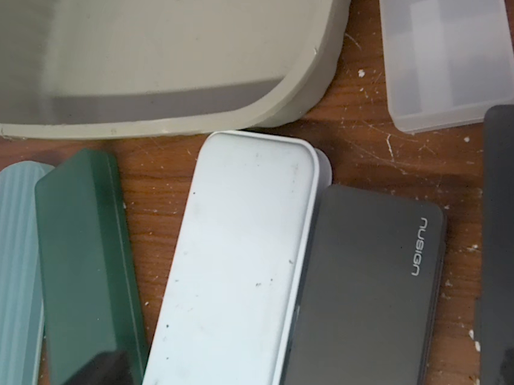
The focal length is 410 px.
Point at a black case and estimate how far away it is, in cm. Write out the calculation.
Pixel: (362, 328)
Edge pixels: (289, 343), (424, 369)
Apparent size = √((424 − 289)² + (369 − 343)²) = 137 px
Actual size ≈ 6.9 cm
Distance from the camera = focal length × actual size / apparent size = 410 × 6.9 / 137 = 20.6 cm
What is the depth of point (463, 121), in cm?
22.8
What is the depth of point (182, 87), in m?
0.34
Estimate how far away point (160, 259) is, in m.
0.31
